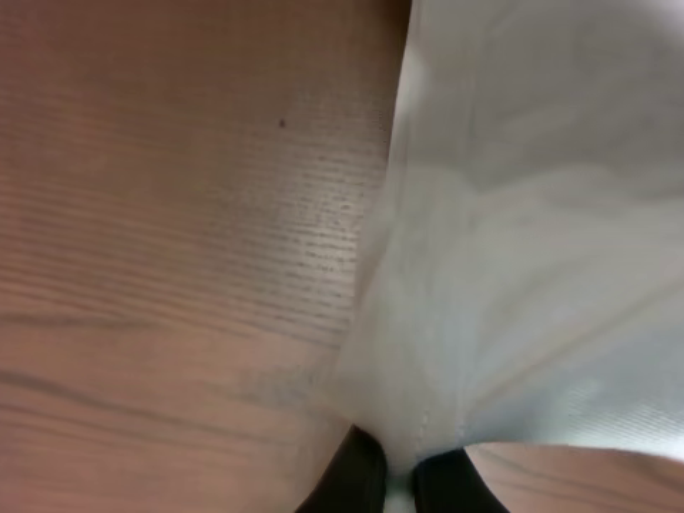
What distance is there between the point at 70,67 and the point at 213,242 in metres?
0.092

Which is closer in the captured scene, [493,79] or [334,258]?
[493,79]

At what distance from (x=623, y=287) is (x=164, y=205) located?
0.217 m

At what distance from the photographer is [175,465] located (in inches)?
11.85

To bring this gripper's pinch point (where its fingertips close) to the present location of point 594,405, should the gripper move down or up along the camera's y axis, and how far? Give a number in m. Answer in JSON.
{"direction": "down", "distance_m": 0.043}

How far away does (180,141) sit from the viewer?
0.209 metres

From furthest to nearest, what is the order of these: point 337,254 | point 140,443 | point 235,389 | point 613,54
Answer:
point 140,443
point 235,389
point 337,254
point 613,54

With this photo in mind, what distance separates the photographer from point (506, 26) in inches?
6.62

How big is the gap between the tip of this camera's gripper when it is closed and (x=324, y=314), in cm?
14.3

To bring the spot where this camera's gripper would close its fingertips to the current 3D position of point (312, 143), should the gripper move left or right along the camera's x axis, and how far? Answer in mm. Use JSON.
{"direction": "left", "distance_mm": 21}

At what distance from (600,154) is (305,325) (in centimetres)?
15.9

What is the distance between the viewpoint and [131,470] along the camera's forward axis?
308mm

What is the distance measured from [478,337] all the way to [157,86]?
17.9 cm

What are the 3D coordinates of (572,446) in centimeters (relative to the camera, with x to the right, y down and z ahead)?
(13.2, 10.9, 25.1)

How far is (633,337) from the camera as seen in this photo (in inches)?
8.20

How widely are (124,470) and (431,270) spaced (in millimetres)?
244

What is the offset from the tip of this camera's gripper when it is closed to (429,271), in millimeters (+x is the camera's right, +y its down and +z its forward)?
(31, -27, 114)

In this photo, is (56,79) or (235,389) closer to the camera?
(56,79)

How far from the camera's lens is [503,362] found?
0.219 meters

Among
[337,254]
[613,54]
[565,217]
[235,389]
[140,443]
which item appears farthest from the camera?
[140,443]

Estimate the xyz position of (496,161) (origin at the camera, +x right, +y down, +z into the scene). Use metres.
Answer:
(0.065, -0.040, 0.189)

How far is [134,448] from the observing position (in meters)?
0.299

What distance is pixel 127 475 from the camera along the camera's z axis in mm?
311

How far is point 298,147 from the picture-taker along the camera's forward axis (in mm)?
202

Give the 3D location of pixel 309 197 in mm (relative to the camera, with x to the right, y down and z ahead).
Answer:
(-14, -27, 211)

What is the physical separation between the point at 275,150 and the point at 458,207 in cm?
8.3
